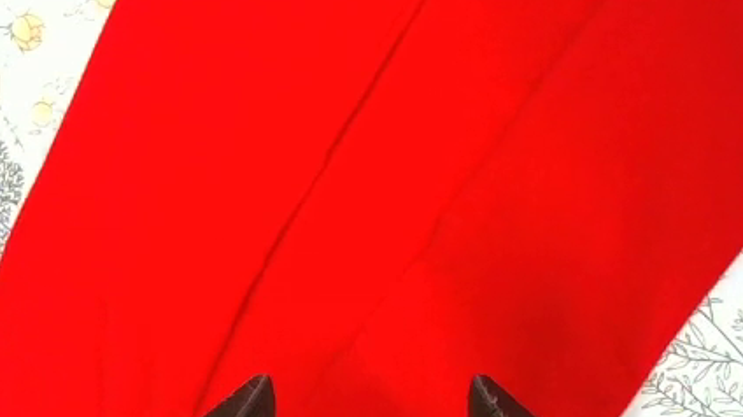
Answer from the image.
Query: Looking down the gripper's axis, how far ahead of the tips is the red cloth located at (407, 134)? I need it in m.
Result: The remaining forward travel before the fingers are even with the red cloth located at (407, 134) is 0.131 metres.
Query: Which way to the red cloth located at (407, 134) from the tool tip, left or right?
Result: Horizontally, the red cloth located at (407, 134) is offset from the gripper to the right.
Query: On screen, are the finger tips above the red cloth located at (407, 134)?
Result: No.
